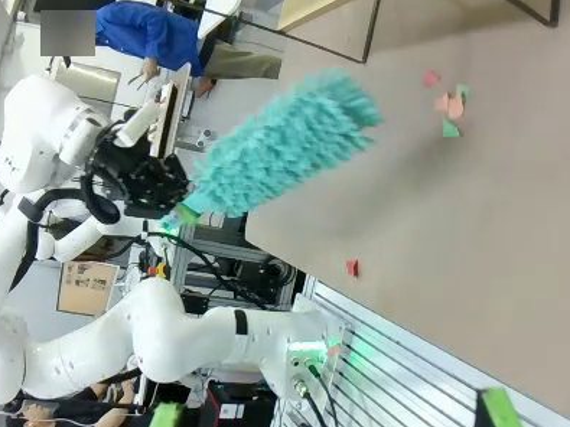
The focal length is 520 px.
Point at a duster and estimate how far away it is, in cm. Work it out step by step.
Position in the image: (283, 144)
Edges: (245, 121), (283, 193)
Apparent size = √((283 - 245)² + (193 - 121)²) = 81 px
Real size ≈ 9.9 cm
Distance from the camera = focal length · real size / apparent size = 520 · 9.9 / 81 = 63.6 cm
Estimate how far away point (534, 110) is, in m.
0.488
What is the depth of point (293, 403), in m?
1.120
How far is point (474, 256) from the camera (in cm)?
54.9
